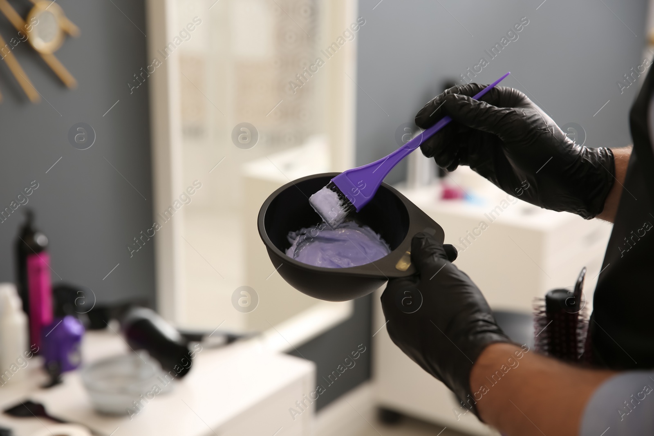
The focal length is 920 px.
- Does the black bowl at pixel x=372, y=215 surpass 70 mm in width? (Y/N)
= Y
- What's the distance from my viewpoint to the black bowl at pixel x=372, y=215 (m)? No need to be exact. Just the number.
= 1.01
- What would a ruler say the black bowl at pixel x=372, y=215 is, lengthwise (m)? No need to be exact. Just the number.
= 0.19
